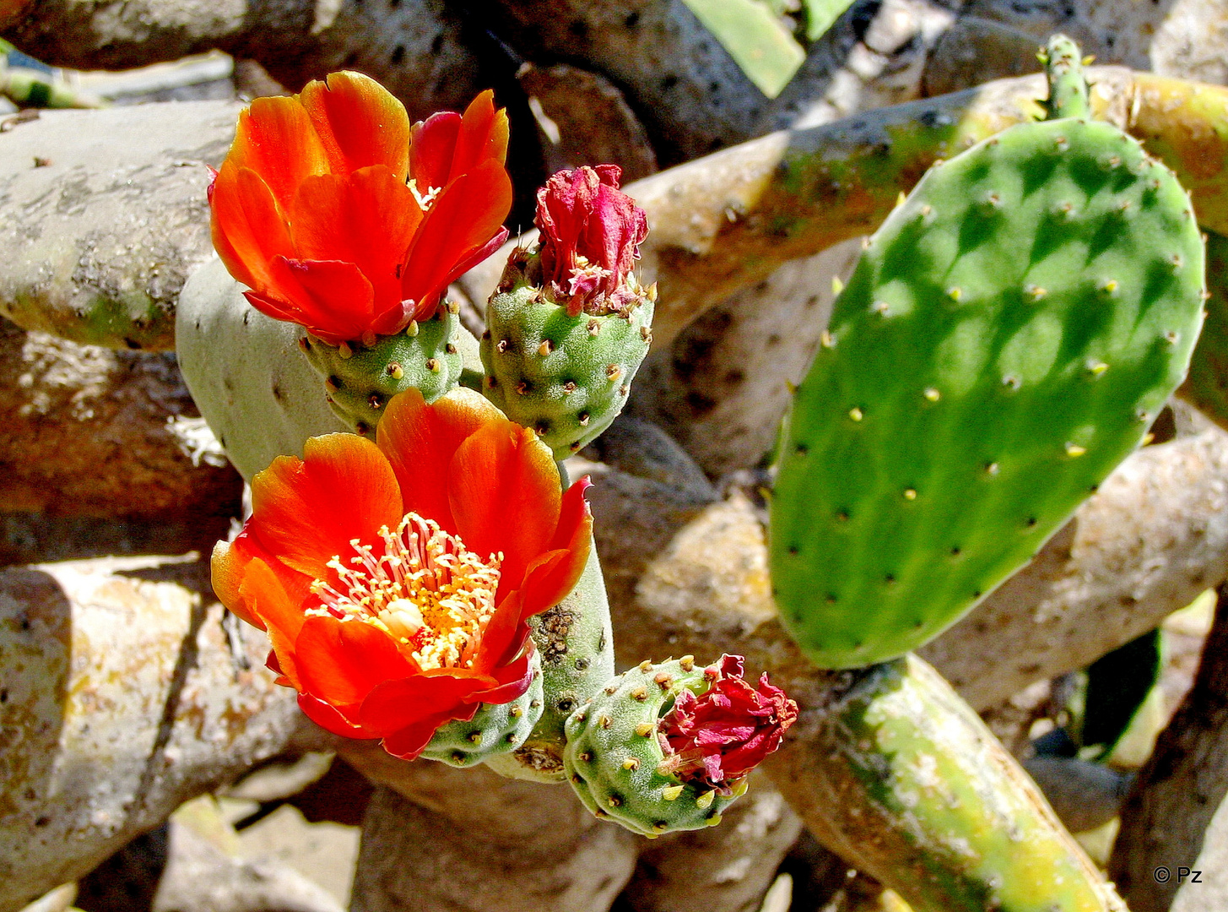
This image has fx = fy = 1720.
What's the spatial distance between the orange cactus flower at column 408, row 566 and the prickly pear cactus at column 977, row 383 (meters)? about 0.197 meters
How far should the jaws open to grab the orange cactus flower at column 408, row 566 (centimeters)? about 6.1 centimeters
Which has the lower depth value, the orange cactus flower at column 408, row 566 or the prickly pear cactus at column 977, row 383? the orange cactus flower
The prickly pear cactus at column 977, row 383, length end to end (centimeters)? about 15.9 centimeters
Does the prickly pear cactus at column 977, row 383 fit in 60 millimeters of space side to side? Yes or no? no
